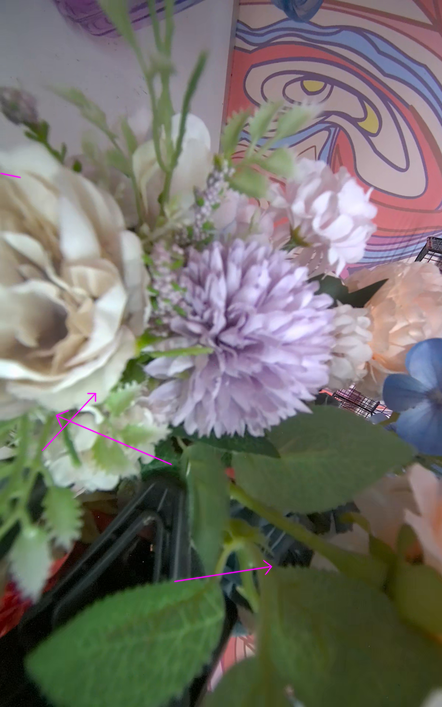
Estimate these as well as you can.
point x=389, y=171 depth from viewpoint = 41.1cm
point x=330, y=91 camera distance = 39.7cm
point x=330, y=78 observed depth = 39.0cm
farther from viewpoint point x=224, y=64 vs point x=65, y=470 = point x=224, y=64
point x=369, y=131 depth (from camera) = 39.9cm
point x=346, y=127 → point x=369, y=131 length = 3.5cm
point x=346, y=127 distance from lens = 40.9cm
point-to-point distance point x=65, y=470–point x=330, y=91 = 59.7cm
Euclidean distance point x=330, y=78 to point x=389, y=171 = 16.7cm
